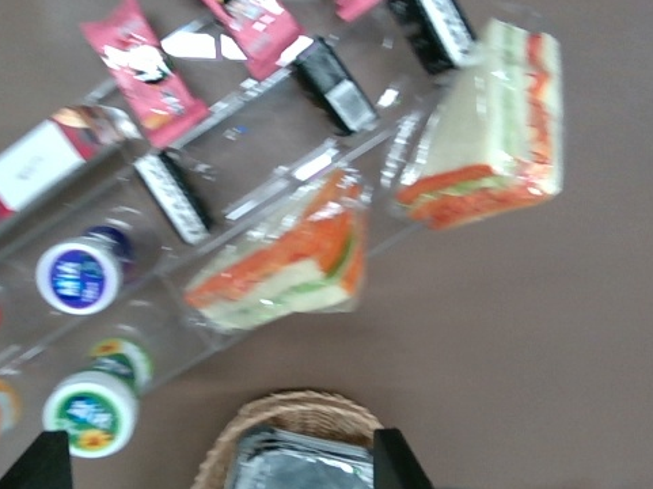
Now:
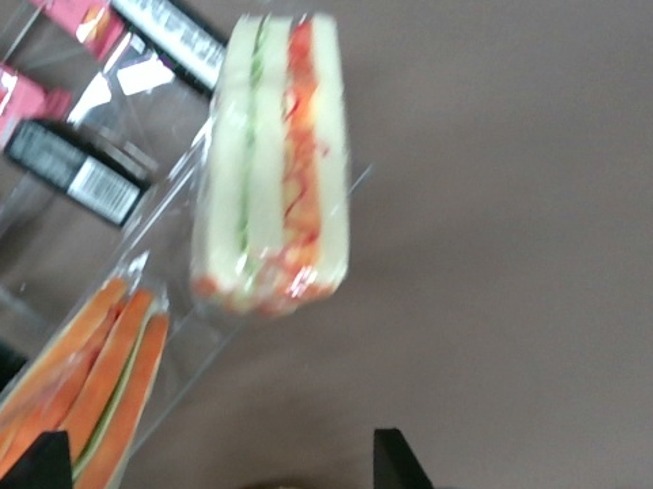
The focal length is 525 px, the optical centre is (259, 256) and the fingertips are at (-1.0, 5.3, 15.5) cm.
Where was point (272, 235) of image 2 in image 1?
[524, 152]
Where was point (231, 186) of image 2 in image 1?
[500, 118]
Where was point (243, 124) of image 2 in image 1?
[505, 84]
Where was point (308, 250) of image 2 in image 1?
[543, 168]
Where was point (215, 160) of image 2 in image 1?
[489, 100]
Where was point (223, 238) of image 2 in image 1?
[497, 144]
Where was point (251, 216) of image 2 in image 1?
[512, 138]
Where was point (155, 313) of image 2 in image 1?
[360, 201]
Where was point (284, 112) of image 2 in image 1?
[528, 86]
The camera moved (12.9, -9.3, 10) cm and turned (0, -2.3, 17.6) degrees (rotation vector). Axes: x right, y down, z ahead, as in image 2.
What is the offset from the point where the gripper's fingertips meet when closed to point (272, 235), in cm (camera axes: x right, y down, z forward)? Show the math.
In image 1: (524, 152)
Lens distortion: small
Corrected for the turn = (524, 152) rotated by (0, 2.3, -17.6) degrees = (506, 70)
Disparity in x = 506 - 272 = 234 px
Pixels from centre = 506 - 259 = 247 px
Depth = (focal length · move right - pixels from centre · move ahead) / disparity = (525 · 12.9 - 247 · 10) / 234 = (6772.5 - 2470) / 234 = 4302.5 / 234 = 18.4 cm
Right of the camera = (x - centre x) · depth / focal length = (272 - 259) · 18.4 / 525 = 0.5 cm
Down from the camera = (y - centre y) · depth / focal length = (235 - 256) · 18.4 / 525 = -0.7 cm
From the fingertips = (right, down, depth) - fingertips = (0.5, -0.7, 18.4) - (-1.0, 5.3, 15.5) = (1.5, -6.0, 2.9) cm
Would the fingertips close on that exact spot? no
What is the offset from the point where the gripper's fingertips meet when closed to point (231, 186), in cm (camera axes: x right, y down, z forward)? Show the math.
In image 1: (500, 118)
Lens distortion: small
Corrected for the turn = (500, 118) rotated by (0, 2.3, -17.6) degrees = (471, 45)
Disparity in x = 471 - 231 = 240 px
Pixels from centre = 471 - 259 = 212 px
Depth = (focal length · move right - pixels from centre · move ahead) / disparity = (525 · 12.9 - 212 · 10) / 240 = (6772.5 - 2120) / 240 = 4652.5 / 240 = 19.4 cm
Right of the camera = (x - centre x) · depth / focal length = (231 - 259) · 19.4 / 525 = -1.0 cm
Down from the camera = (y - centre y) · depth / focal length = (186 - 256) · 19.4 / 525 = -2.6 cm
From the fingertips = (right, down, depth) - fingertips = (-1.0, -2.6, 19.4) - (-1.0, 5.3, 15.5) = (0.0, -7.9, 3.9) cm
Would the fingertips close on that exact spot? no
